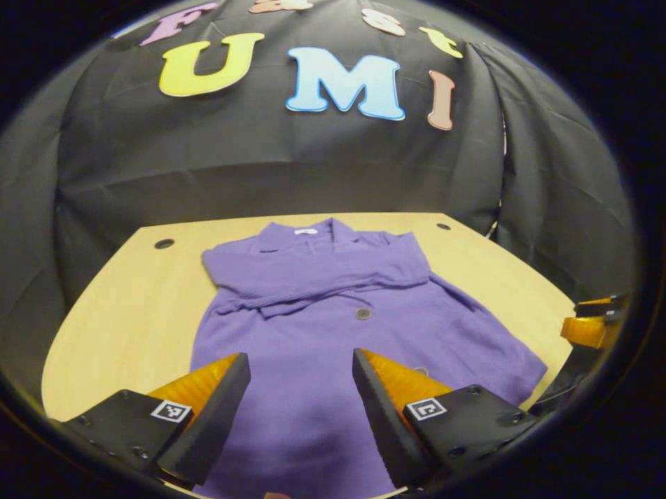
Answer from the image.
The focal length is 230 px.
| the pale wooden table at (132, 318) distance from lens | 22.9 centimetres |
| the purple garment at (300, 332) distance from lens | 27.1 centimetres |
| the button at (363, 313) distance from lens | 31.2 centimetres |
